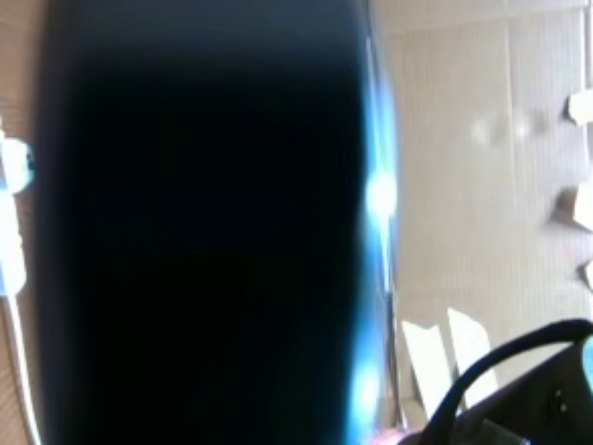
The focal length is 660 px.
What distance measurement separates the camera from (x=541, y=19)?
97.9 centimetres

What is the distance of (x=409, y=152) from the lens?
0.998 metres

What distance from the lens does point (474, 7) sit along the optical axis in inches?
38.26

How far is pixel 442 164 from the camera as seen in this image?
3.290ft

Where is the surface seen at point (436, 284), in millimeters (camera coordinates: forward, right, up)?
(1030, 200, -93)

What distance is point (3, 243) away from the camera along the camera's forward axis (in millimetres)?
594

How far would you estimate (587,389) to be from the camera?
0.206m

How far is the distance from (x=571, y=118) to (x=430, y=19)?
242 mm

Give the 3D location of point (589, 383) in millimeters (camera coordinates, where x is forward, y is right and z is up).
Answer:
(208, 84, -47)

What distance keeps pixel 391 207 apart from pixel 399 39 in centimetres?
23.9

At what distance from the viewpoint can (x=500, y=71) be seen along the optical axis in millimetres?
987

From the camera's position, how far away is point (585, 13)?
0.980 meters

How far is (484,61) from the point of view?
0.984 metres

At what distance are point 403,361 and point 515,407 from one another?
83.9 cm

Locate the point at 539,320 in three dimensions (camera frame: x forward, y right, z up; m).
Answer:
(1.048, 0.351, -0.146)
